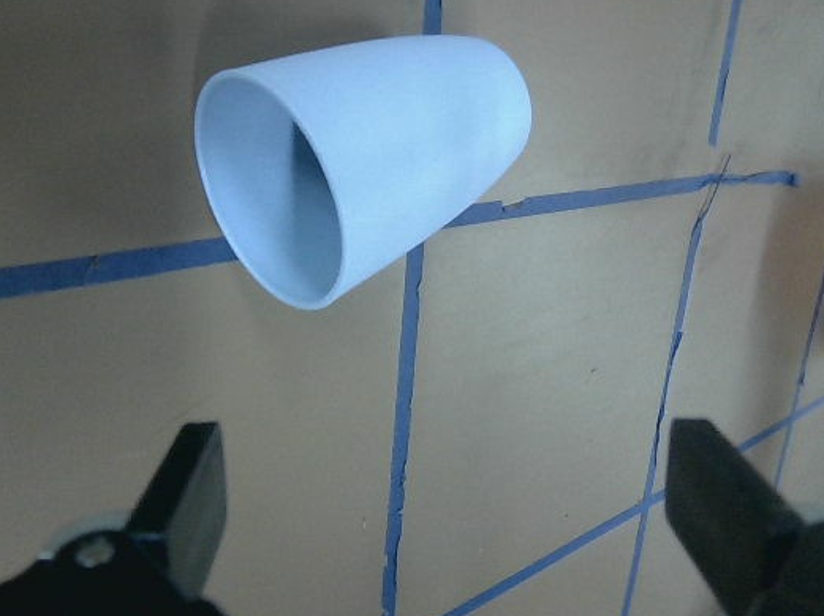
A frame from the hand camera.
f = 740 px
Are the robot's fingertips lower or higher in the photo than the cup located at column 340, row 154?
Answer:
In the photo, the robot's fingertips appear lower than the cup located at column 340, row 154.
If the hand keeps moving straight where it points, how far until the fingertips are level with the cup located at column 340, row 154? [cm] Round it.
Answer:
Still 6 centimetres.
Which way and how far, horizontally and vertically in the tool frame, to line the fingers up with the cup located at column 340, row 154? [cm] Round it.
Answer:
Move the gripper 3 centimetres to the left and 6 centimetres up.
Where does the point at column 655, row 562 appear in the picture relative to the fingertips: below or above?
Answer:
In the picture, the point at column 655, row 562 is below the fingertips.
